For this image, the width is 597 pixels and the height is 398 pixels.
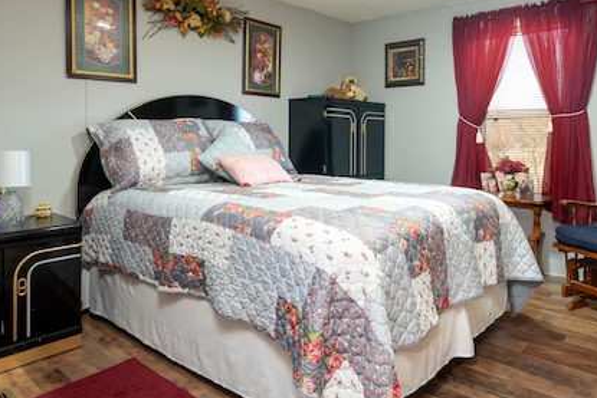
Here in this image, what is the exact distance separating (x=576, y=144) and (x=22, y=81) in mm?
3893

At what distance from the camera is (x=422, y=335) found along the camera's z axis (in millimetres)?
1719

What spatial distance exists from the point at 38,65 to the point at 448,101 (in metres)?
3.29

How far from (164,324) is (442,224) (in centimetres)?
145

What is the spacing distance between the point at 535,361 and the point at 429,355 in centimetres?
72

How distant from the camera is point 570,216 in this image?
3.42m

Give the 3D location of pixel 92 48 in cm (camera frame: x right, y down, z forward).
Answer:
(-133, -99, 297)

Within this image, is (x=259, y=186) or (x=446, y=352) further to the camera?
(x=259, y=186)

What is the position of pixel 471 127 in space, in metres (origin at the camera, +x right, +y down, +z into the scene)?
(1.59, -0.66, 3.95)

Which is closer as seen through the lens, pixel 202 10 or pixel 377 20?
pixel 202 10

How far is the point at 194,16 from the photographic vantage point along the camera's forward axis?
3.36 metres

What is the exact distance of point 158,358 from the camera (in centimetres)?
243

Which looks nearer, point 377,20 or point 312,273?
point 312,273

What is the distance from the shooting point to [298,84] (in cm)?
436

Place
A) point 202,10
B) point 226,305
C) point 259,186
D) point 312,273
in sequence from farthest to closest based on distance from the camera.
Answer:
point 202,10 > point 259,186 > point 226,305 > point 312,273

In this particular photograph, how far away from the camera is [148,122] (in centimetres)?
300

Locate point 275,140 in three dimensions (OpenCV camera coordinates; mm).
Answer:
(-173, -473, 3536)

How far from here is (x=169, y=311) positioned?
2.34 m

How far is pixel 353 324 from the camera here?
4.90 feet

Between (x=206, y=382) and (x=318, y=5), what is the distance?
343cm

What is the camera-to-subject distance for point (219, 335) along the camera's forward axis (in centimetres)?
206

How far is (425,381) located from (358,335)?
2.16 ft

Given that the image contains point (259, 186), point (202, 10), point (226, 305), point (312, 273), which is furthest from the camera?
point (202, 10)
